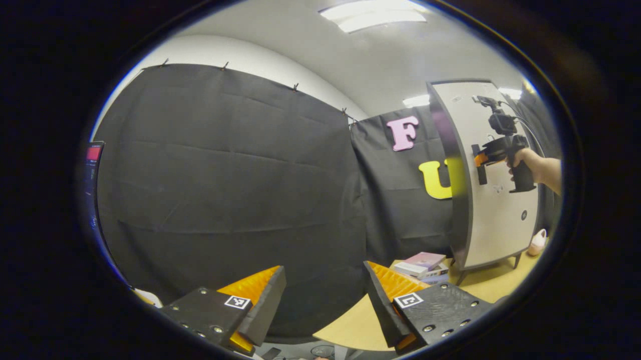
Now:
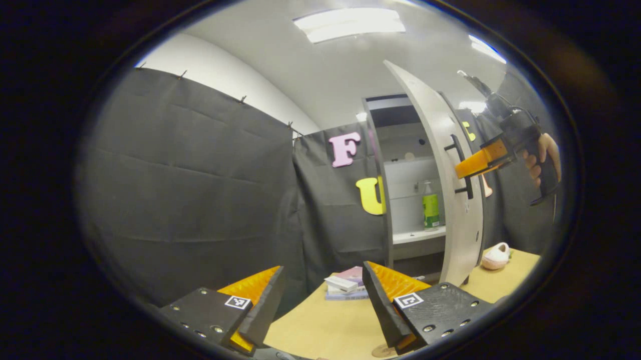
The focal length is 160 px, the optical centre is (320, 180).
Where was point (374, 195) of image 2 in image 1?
[438, 179]
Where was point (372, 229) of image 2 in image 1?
[436, 214]
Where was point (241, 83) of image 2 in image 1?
[285, 74]
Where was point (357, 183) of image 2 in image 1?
[420, 166]
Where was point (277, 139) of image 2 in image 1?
[334, 125]
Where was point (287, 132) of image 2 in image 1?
[342, 118]
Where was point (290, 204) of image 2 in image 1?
[353, 189]
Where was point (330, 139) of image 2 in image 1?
[388, 123]
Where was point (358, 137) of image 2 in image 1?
[416, 120]
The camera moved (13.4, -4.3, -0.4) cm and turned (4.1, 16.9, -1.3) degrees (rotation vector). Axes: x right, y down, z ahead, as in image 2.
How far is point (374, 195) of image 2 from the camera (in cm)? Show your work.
In image 1: (438, 179)
Lens distortion: too large to triangulate
Depth by eye ≈ 113.8 cm
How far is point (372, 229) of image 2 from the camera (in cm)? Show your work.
In image 1: (436, 214)
Lens distortion: too large to triangulate
Depth by eye ≈ 104.3 cm
